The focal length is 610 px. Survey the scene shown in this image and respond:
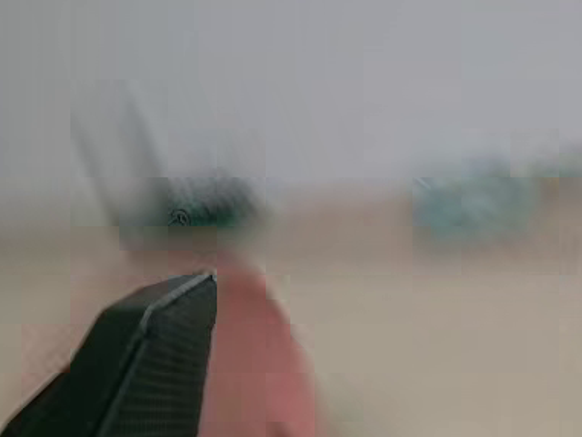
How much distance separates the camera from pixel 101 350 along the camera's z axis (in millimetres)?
70

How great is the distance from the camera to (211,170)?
819mm

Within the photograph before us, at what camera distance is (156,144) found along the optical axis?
831 millimetres

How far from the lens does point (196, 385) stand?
0.298ft
